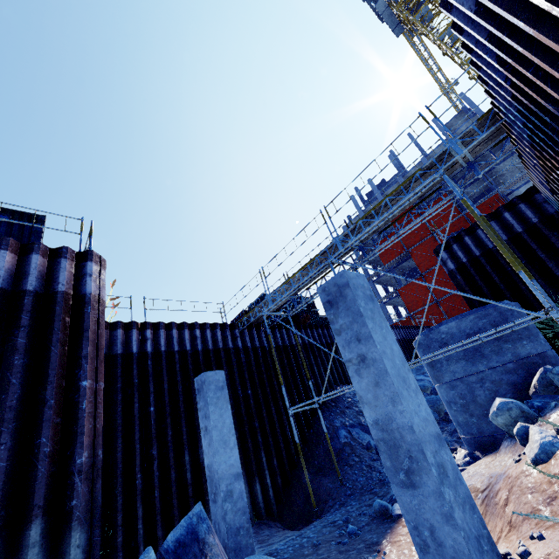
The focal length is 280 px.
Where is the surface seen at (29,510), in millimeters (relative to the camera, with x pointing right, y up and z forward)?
(-3802, -3510, 4246)

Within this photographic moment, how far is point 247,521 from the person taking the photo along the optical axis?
6.20m

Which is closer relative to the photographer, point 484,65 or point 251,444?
point 484,65

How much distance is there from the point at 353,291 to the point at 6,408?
598 cm

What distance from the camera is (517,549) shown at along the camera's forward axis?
3.22m

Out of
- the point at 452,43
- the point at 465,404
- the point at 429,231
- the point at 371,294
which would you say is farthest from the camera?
the point at 429,231

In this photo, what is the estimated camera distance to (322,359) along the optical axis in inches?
632

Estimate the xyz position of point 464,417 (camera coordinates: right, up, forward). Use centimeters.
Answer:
(534, -398, 808)

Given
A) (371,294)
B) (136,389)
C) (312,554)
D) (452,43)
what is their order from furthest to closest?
(452,43) > (136,389) > (312,554) > (371,294)

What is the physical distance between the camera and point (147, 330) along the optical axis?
424 inches

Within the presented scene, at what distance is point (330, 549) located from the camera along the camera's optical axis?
6.27 metres

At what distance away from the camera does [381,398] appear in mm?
3650

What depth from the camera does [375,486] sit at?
917 cm

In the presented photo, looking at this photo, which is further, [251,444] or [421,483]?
[251,444]

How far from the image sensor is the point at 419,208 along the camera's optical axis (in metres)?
41.0

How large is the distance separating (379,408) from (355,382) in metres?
0.44

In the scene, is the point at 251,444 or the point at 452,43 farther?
the point at 452,43

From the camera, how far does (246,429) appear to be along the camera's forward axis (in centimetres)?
1111

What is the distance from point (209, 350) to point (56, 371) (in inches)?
272

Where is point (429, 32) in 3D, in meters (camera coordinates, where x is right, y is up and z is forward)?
(15.72, 25.89, 29.33)

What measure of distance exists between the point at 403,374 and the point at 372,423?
77 cm

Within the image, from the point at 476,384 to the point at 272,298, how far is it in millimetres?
7579

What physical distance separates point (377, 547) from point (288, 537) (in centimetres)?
331
